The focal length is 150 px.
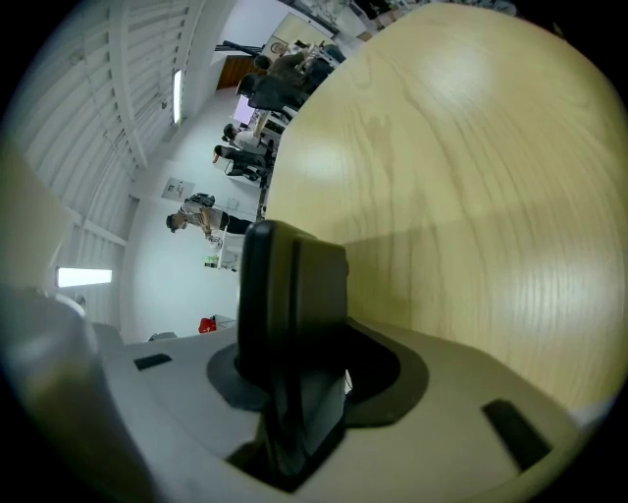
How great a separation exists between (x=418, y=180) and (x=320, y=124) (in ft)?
0.849

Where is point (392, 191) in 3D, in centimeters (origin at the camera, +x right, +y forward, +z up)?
(7.1, 12.2, 5.2)

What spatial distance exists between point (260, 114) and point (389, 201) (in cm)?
305.1

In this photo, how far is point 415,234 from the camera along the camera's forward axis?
0.101 metres

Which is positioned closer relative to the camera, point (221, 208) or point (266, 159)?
point (266, 159)

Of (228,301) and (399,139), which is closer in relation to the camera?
(399,139)

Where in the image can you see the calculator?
(291, 279)

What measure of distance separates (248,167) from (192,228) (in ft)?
5.600

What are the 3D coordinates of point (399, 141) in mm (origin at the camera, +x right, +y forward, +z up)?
(84, 118, 105)

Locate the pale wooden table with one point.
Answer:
(472,177)

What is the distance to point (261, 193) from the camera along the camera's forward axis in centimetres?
341.7

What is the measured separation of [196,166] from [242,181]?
3.713ft

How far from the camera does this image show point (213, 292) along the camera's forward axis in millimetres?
2588

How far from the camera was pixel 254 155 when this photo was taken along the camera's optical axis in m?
1.979

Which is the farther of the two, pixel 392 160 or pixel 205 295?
pixel 205 295

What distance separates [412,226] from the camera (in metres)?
0.105

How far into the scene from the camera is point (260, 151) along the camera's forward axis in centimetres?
200.7

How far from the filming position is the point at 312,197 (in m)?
0.226

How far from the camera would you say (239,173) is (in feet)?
9.699
